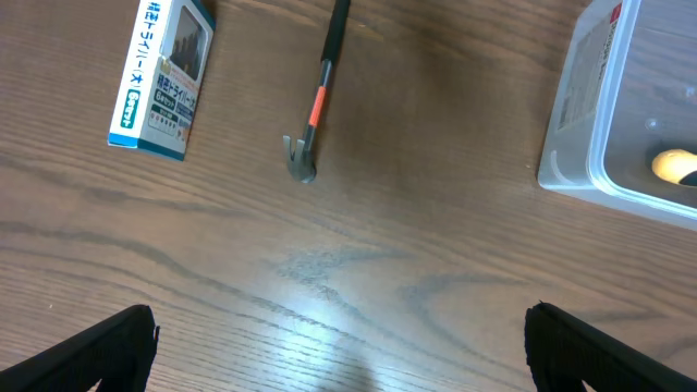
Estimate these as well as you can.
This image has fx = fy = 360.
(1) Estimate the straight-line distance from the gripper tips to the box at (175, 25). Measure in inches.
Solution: about 10.4 in
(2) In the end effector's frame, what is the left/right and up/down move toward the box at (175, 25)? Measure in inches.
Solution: 5.1 in left, 2.8 in up
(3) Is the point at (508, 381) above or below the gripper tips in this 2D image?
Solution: below
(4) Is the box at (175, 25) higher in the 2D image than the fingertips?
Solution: yes
